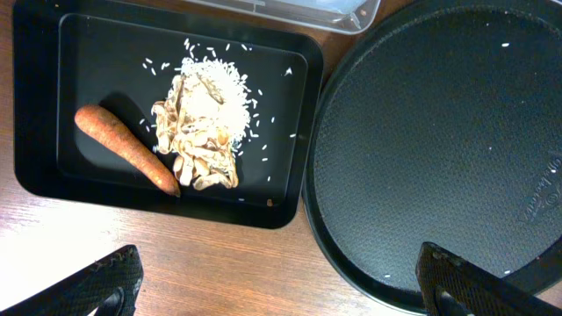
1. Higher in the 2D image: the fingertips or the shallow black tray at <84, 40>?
the shallow black tray at <84, 40>
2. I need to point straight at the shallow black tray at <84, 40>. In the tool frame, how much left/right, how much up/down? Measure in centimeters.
left: 19.5 cm / up: 5.4 cm
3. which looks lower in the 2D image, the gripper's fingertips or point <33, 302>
point <33, 302>
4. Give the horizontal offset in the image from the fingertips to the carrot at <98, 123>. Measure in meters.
left: 0.173 m
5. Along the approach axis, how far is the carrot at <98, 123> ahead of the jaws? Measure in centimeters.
18.4 cm
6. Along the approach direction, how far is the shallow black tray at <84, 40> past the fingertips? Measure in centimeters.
23.1 cm
